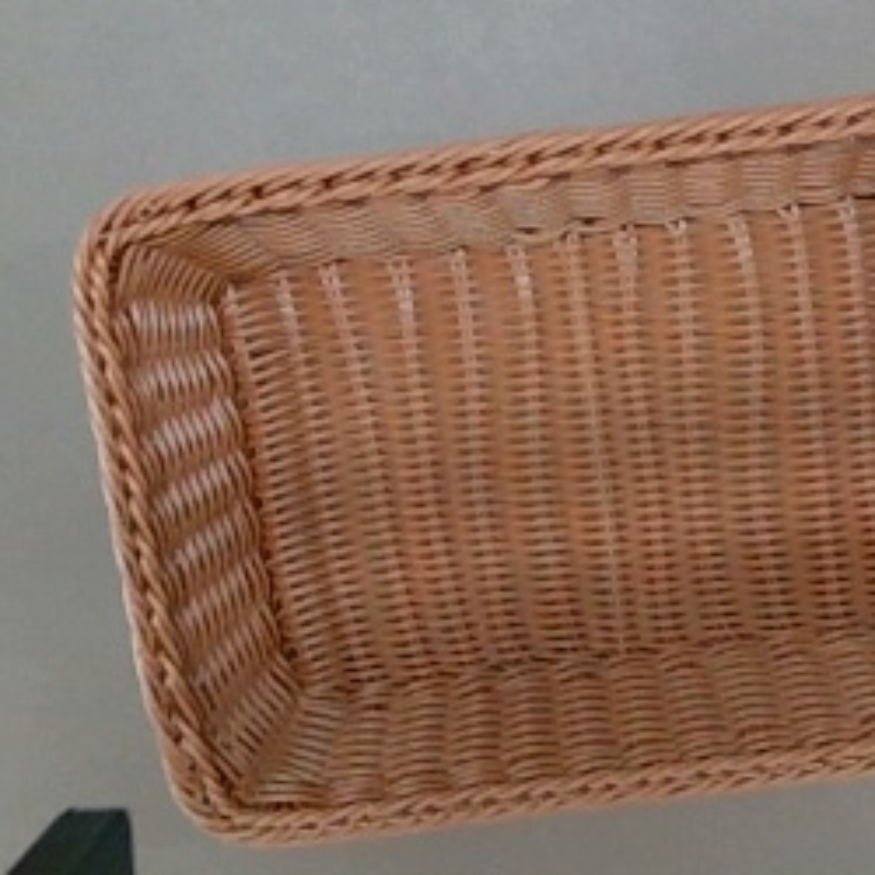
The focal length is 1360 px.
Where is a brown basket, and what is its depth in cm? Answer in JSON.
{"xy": [579, 467], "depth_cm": 53.6}
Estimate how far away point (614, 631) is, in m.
0.545
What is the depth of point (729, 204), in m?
0.522
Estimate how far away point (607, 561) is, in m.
0.540
